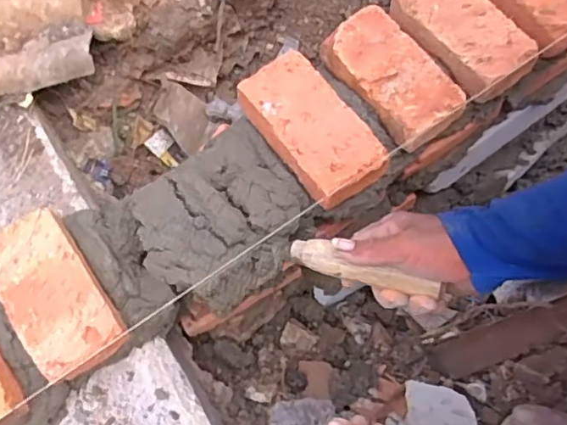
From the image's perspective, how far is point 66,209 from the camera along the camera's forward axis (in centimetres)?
65.5

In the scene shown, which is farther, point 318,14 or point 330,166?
point 318,14

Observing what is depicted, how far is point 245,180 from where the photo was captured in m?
0.577

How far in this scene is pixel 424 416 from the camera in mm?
636

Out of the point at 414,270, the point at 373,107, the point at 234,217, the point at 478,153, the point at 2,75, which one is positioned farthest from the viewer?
the point at 478,153

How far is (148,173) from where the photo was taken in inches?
33.28

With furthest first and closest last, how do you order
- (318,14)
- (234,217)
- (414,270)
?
(318,14), (234,217), (414,270)

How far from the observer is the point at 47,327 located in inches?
20.60

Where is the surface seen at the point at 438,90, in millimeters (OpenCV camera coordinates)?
(160, -126, 601)

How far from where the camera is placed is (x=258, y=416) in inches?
26.76

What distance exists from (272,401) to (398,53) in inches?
16.63

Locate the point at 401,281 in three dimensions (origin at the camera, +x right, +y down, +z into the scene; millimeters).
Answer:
(101, 59, 496)

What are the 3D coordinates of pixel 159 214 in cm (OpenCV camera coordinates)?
(-12.1, 0.2, 56.7)

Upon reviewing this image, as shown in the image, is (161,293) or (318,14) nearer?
(161,293)

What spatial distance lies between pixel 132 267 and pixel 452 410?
0.376m

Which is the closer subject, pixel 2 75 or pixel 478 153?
pixel 2 75

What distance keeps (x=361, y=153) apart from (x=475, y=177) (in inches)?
11.52

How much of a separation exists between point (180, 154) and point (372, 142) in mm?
381

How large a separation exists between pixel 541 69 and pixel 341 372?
0.429 m

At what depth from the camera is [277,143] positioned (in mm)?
594

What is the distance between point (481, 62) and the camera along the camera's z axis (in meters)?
0.613

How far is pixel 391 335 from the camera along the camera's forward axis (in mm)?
768

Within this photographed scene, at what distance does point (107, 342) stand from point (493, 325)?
1.407 ft
